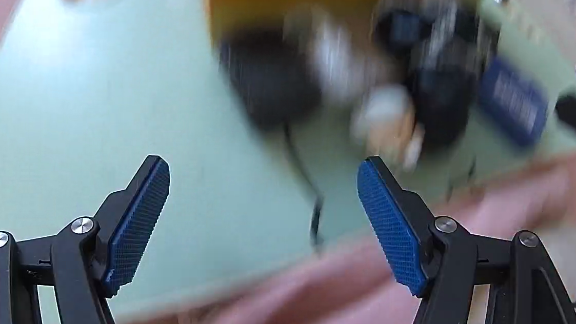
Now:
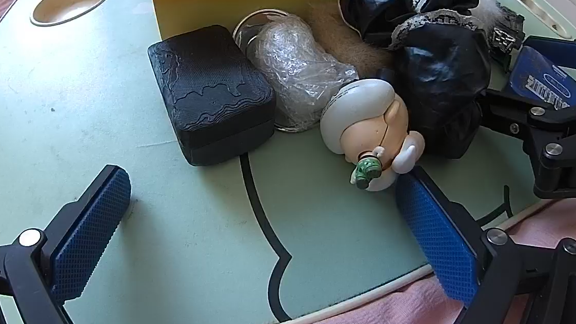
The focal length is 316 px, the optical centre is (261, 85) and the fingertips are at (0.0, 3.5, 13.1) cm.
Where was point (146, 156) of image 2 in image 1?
[210, 135]
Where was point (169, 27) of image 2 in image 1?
[219, 23]
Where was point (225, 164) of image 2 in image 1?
[275, 138]
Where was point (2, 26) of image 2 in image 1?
[27, 3]
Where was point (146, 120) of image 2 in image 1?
[204, 103]
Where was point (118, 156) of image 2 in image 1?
[182, 134]
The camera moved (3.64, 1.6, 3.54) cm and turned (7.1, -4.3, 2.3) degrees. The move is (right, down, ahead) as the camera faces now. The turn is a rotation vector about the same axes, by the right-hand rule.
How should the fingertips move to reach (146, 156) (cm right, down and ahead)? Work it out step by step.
In image 1: (210, 135)
Lens distortion: small
Without the rotation = (210, 135) rotated by (-7.1, 4.3, -2.3) degrees = (236, 177)
Disparity in x = 236 − 146 = 90 px
Pixels from centre = 236 − 261 = -25 px
Depth = (focal length × move right − pixels from centre × move ahead) / disparity = (316 × 3.64 − (-25) × 3.54) / 90 = (1150.24 − (-88.5)) / 90 = 1238.74 / 90 = 13.8 cm
Right of the camera ≈ -5.4 cm
Down from the camera ≈ 3.3 cm
From the fingertips = (right, down, depth) − fingertips = (-5.4, 3.3, 13.8) − (0.0, 3.5, 13.1) = (-5.4, -0.2, 0.7) cm
Between the fingers? no
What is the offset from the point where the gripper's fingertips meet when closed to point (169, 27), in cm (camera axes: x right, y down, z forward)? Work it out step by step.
In image 1: (219, 23)
Lens distortion: small
Without the rotation = (219, 23) rotated by (-7.1, 4.3, -2.3) degrees = (242, 64)
Disparity in x = 242 − 169 = 73 px
Pixels from centre = 242 − 261 = -19 px
Depth = (focal length × move right − pixels from centre × move ahead) / disparity = (316 × 3.64 − (-19) × 3.54) / 73 = (1150.24 − (-67.26)) / 73 = 1217.5 / 73 = 16.7 cm
Right of the camera ≈ -5.1 cm
Down from the camera ≈ -3.2 cm
From the fingertips = (right, down, depth) − fingertips = (-5.1, -3.2, 16.7) − (0.0, 3.5, 13.1) = (-5.1, -6.7, 3.6) cm
Between the fingers? no
